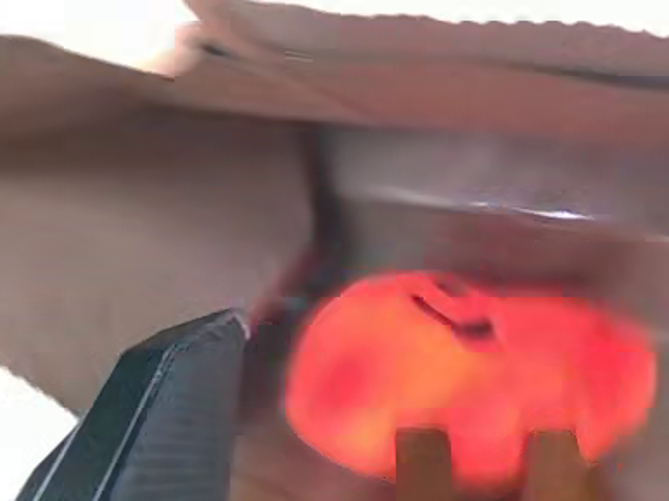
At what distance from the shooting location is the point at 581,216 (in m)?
0.17

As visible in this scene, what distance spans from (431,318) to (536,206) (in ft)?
0.14

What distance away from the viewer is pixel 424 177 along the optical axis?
0.20 metres

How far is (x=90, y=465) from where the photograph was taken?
6.6 cm

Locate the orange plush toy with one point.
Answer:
(469, 375)

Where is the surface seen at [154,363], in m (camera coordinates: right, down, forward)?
(-0.021, 0.013, 0.081)

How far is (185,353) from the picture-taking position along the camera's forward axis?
0.08 m

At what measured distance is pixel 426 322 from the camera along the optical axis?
166mm

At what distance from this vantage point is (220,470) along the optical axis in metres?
0.09

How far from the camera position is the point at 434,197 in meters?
0.20

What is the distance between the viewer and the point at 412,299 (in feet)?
0.55

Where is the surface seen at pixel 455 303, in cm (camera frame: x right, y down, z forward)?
(3.0, 1.3, 17.0)
